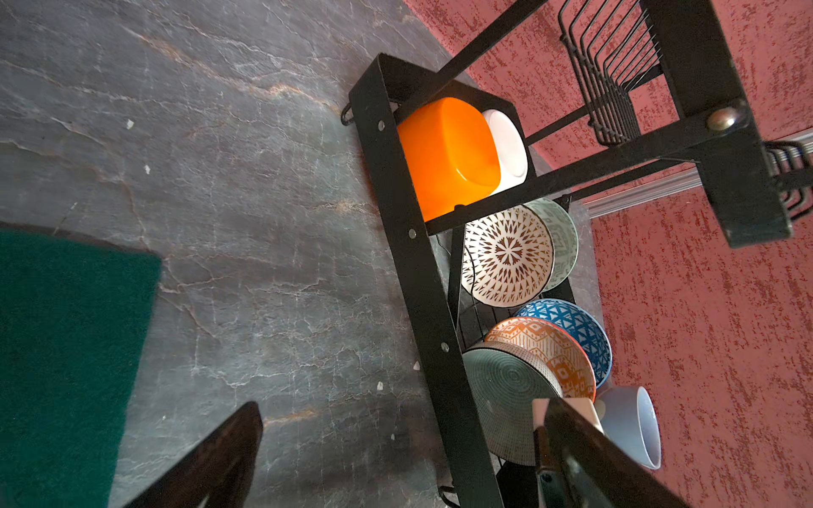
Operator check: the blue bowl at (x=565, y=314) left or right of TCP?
Right, no doubt.
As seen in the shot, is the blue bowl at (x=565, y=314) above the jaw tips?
Yes.
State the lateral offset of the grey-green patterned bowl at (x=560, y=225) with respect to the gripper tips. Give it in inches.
7.5 in to the right to line up with the grey-green patterned bowl at (x=560, y=225).
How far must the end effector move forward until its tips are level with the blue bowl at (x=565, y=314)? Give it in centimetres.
Around 20.9 cm forward.
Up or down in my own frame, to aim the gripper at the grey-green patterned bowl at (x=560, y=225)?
For pointing at the grey-green patterned bowl at (x=560, y=225), the required vertical shift in gripper coordinates is down.
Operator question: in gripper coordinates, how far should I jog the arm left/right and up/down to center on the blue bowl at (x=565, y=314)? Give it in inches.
The alignment correction needed for the blue bowl at (x=565, y=314) in the tool frame is 7.8 in to the right and 5.0 in down.
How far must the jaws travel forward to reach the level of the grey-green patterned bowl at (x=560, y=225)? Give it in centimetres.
I'd say 25.4 cm.
